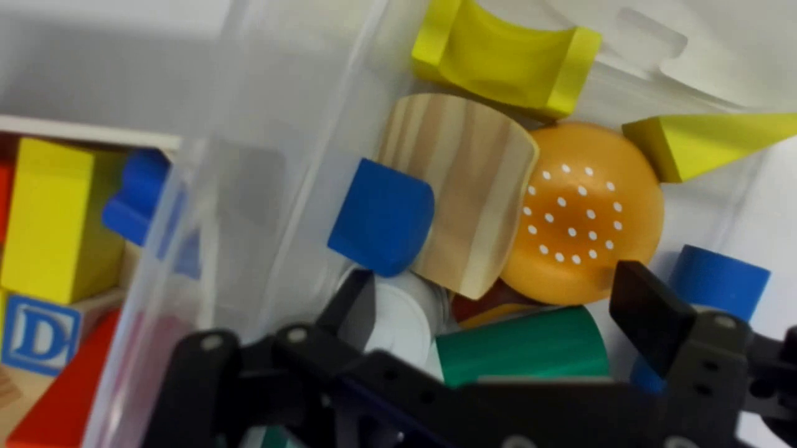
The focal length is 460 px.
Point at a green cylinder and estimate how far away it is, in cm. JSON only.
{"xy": [543, 346], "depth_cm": 16.5}
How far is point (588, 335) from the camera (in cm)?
16.7
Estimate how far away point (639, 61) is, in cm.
18.9
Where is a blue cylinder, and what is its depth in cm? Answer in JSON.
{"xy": [718, 282], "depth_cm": 17.1}
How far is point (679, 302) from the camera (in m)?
0.127
